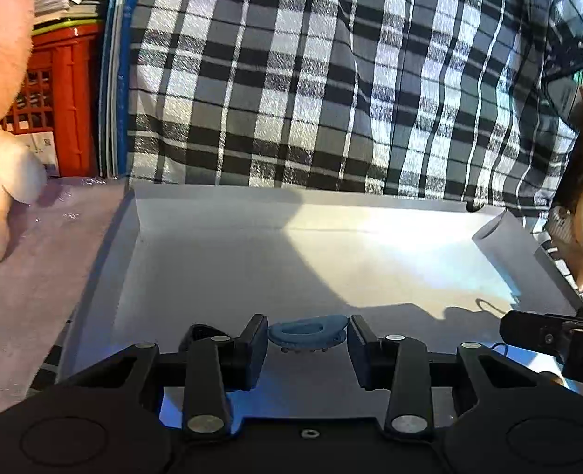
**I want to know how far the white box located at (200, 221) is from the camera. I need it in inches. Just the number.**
9.0

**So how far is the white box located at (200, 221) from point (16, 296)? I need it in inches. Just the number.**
5.3

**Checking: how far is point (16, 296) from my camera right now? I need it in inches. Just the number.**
6.4

